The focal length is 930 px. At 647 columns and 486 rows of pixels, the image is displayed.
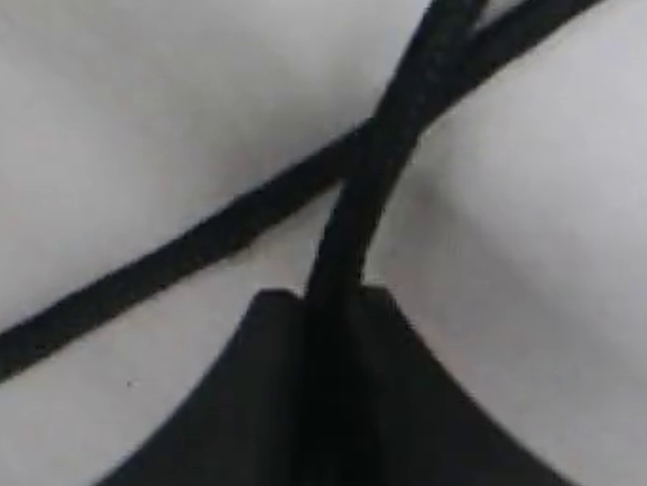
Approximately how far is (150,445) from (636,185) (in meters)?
0.099

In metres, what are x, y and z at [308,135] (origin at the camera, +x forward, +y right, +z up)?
(0.153, -0.002, 0.018)

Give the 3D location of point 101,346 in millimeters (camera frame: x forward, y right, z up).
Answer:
(166, -39, -18)

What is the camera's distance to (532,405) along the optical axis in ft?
0.534

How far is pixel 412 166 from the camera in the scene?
15.3 cm

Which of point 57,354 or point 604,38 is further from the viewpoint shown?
point 57,354

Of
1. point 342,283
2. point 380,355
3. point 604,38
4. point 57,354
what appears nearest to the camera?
point 380,355

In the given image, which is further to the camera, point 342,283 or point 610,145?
point 610,145

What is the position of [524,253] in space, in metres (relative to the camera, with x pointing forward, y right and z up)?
(0.156, 0.033, -0.002)

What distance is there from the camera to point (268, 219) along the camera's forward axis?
0.494 ft

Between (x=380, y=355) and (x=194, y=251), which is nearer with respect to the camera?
(x=380, y=355)

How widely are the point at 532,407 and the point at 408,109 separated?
0.065 m

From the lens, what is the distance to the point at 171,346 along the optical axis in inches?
6.48

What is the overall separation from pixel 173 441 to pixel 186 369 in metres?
0.085

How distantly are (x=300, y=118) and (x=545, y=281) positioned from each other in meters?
0.048

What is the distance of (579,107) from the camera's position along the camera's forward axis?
14.9 cm

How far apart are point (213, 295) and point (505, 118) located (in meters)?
0.057

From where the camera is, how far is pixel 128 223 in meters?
0.159

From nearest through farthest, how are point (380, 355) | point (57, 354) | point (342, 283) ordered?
1. point (380, 355)
2. point (342, 283)
3. point (57, 354)

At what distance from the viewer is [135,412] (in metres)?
0.168

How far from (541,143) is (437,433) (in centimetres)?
7.9

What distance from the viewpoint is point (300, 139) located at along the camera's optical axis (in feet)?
0.503

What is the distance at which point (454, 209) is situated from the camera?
155mm
